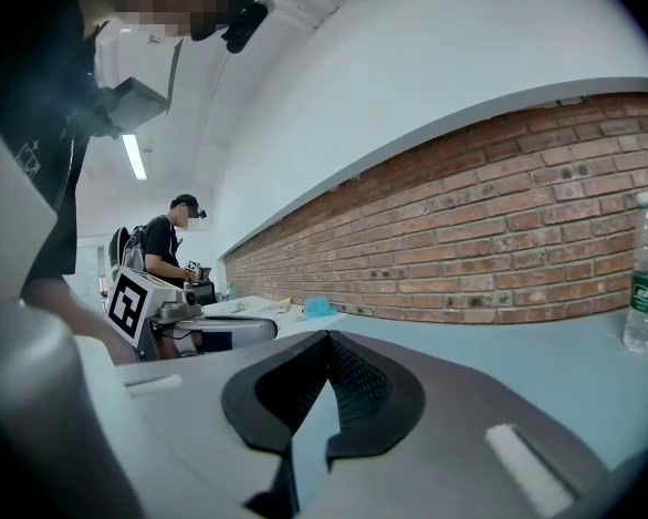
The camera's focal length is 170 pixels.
Question: For this image, determine the depth of the surface at x=268, y=205.
Answer: 44.2 in.

Question: In this photo, does the surface at x=225, y=269 lie less than 300 in from the point the shot was taken from? Write 1 for yes and 0 for no.
Answer: 1

Question: Which of the two, the surface at x=247, y=296 or the surface at x=401, y=111, is further from the camera?
Answer: The surface at x=247, y=296 is the more distant one.

